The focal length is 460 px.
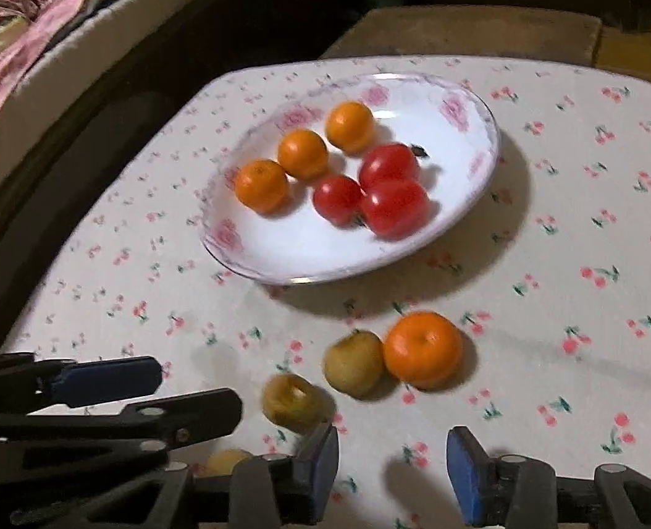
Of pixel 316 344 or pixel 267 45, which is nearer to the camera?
pixel 316 344

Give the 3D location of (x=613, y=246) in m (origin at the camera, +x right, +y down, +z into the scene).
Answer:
(0.146, -0.013, 0.204)

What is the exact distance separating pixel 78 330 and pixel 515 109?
14.20 inches

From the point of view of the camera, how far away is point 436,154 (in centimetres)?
27.9

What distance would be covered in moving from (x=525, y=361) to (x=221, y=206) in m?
0.21

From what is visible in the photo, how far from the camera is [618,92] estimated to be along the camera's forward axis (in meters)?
0.26

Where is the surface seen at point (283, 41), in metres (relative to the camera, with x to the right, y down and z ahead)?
(-0.080, -0.370, 0.700)

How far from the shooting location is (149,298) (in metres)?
0.31

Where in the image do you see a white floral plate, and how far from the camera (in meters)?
(466, 165), 0.255 meters

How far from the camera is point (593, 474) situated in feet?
0.48

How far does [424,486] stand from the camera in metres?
0.17

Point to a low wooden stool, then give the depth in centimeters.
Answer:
(466,29), 42.0 centimeters

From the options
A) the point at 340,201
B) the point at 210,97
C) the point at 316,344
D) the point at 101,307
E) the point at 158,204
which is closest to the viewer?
the point at 316,344

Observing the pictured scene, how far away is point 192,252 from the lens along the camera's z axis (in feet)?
1.04

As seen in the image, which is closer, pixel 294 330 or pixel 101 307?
pixel 294 330

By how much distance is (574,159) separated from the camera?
0.25 meters

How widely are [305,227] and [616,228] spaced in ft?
0.59

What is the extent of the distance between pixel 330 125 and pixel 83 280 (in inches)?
9.33

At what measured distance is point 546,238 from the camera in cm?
22.3
